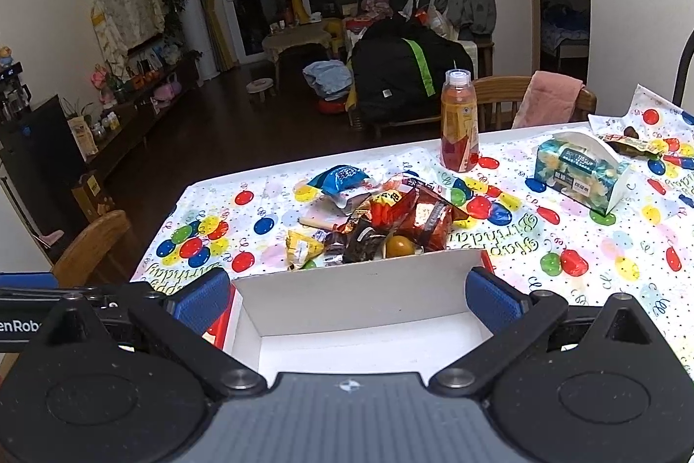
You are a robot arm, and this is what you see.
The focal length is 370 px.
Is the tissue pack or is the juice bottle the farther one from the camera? the juice bottle
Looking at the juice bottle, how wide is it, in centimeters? 6.5 centimetres
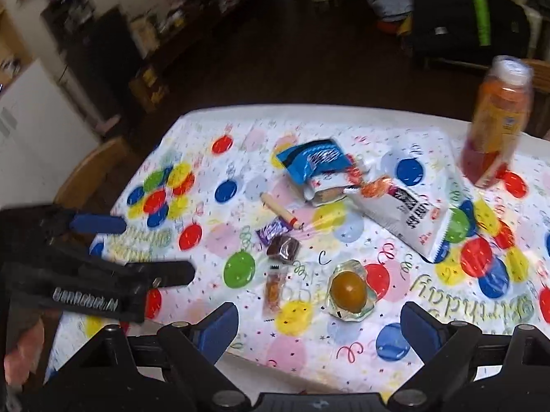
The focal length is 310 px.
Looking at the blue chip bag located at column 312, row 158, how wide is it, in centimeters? 4.3 centimetres
